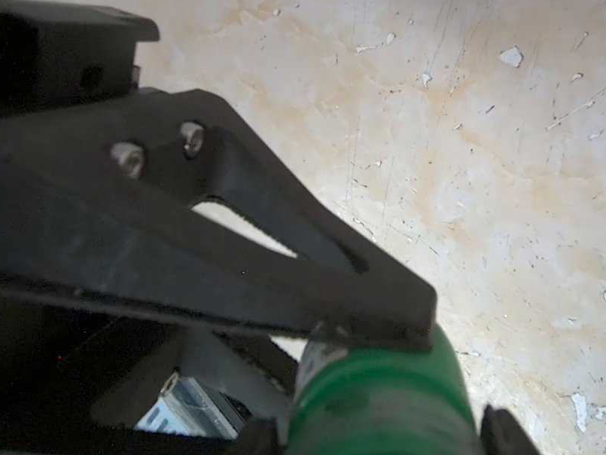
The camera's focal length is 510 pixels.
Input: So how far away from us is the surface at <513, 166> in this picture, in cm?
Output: 29.9
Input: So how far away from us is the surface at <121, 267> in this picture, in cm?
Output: 8.5
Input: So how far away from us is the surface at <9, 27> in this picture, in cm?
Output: 9.7
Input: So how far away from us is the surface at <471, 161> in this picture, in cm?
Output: 31.0
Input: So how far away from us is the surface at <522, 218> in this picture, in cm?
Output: 30.1
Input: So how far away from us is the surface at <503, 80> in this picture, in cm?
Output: 29.4
